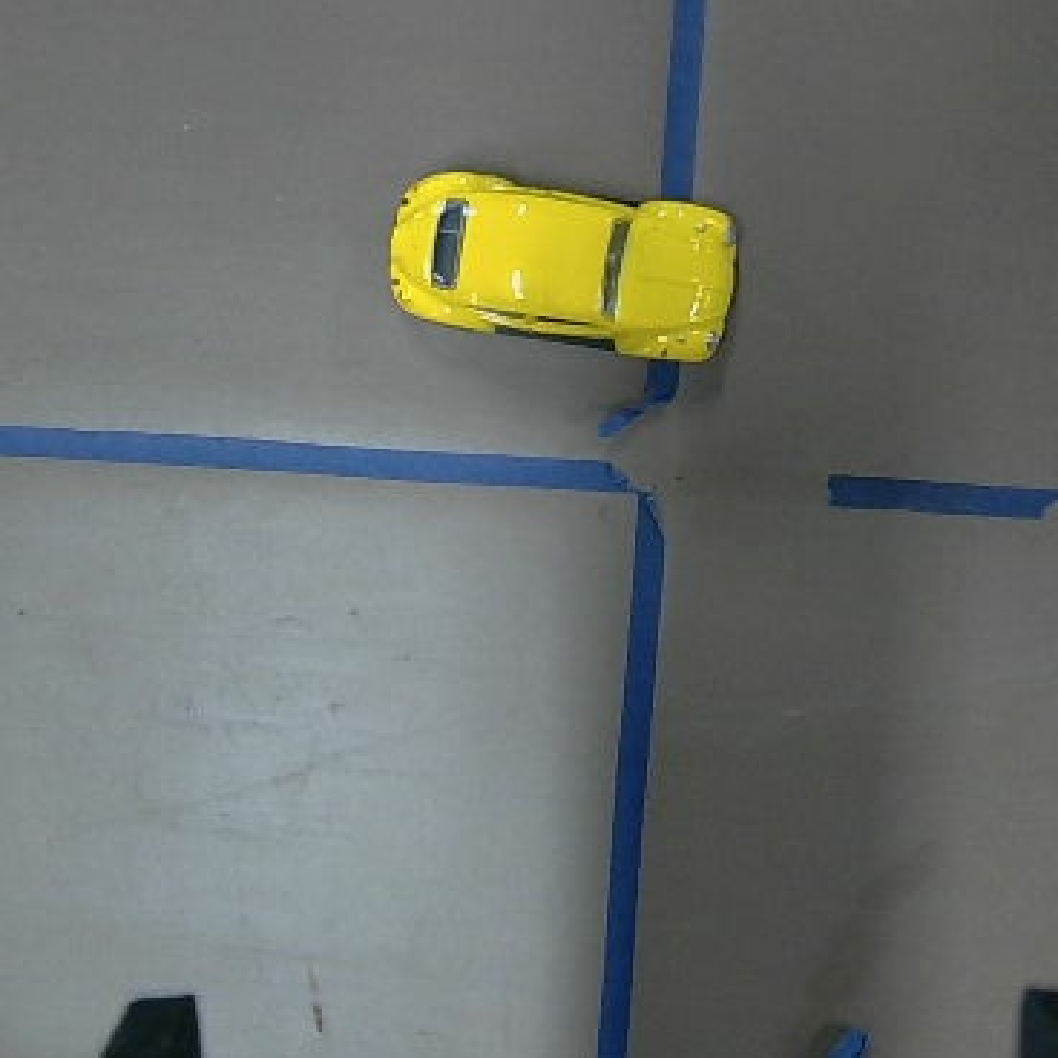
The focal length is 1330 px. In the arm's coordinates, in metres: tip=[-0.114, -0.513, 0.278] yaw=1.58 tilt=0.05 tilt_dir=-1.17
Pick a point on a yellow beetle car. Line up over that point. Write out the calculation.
Yellow beetle car: pixel (490, 251)
Spot straight below the gripper: (589, 596)
Offset right in the picture ≈ -0.029 m
Offset up in the picture ≈ 0.109 m
Picture right, in the arm's axes = (cos(yaw), sin(yaw)) = (cos(1.58), sin(1.58)) = (-0.009, 1.000)
Picture up, in the arm's axes = (-sin(yaw), cos(yaw)) = (-1.000, -0.009)
Move = offset right * picture right + offset up * picture up = -0.029 * (-0.009, 1.000) + 0.109 * (-1.000, -0.009) = (-0.109, -0.030) m
New position = tip + move = (-0.114, -0.513) + (-0.109, -0.030) = (-0.223, -0.543) m
Distance to move = sqrt((-0.109)^2 + (-0.030)^2) = 0.113 m
Already lined up (within 0.02 m)? 0.113 >= 0.02, so no
